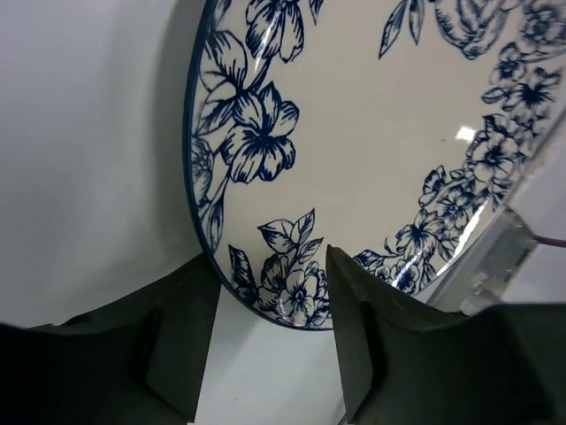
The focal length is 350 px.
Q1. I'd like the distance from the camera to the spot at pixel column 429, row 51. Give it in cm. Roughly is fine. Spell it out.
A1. fifteen centimetres

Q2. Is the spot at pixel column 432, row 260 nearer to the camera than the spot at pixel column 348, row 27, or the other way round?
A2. the spot at pixel column 348, row 27

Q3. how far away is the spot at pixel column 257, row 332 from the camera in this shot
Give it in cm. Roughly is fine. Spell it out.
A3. eighteen centimetres

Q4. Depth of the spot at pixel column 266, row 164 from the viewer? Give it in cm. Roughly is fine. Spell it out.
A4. thirteen centimetres

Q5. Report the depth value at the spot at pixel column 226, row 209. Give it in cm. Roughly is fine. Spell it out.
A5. twelve centimetres

